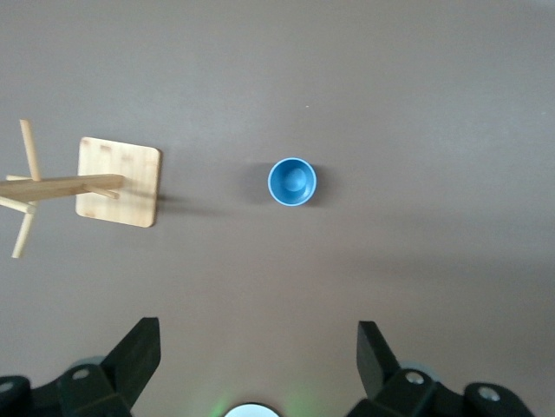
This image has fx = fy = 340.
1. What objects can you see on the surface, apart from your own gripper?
A blue cup, a wooden peg stand and a partly visible white round object
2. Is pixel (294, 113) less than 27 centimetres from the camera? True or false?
false
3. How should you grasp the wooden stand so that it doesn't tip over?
Grip its upright post gently and lift straight up
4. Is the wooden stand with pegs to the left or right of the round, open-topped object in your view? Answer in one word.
Left
